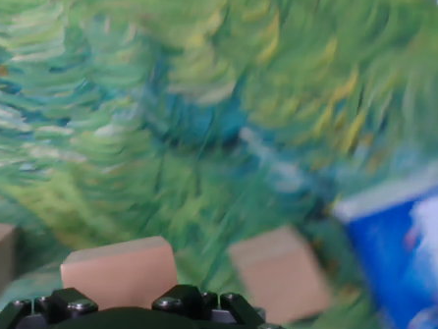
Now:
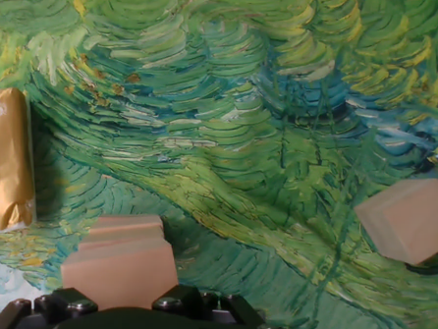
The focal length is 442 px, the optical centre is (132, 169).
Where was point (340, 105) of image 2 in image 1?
[232, 135]
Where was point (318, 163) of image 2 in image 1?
[197, 195]
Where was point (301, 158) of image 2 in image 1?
[178, 187]
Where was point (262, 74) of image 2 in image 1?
[147, 88]
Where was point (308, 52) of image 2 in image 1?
[206, 70]
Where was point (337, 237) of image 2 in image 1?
[205, 274]
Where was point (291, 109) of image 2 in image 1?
[175, 131]
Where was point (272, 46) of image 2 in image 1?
[163, 57]
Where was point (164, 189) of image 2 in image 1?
[25, 200]
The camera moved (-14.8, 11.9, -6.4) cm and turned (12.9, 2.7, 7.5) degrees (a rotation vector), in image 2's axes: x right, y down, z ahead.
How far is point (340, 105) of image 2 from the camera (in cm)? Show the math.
Same point in image 1: (232, 135)
Lens distortion: small
With the camera's turn undone = (232, 135) rotated by (-12.9, -2.7, -7.5) degrees = (212, 223)
Disparity in x = 212 - 340 = -128 px
Pixels from centre = 212 - 132 = 80 px
Depth = (focal length · move right - pixels from centre · move ahead) / disparity = (442 · (-14.8) - 80 · (-6.4)) / (-128) = (-6541.6 - (-512)) / (-128) = -6029.6 / (-128) = 47.1 cm
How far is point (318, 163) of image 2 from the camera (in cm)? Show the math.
Same point in image 1: (197, 195)
Lens distortion: small
With the camera's turn undone = (197, 195) rotated by (-12.9, -2.7, -7.5) degrees = (187, 289)
Disparity in x = 187 - 318 = -131 px
Pixels from centre = 187 - 132 = 55 px
Depth = (focal length · move right - pixels from centre · move ahead) / disparity = (442 · (-14.8) - 55 · (-6.4)) / (-131) = (-6541.6 - (-352)) / (-131) = -6189.6 / (-131) = 47.2 cm
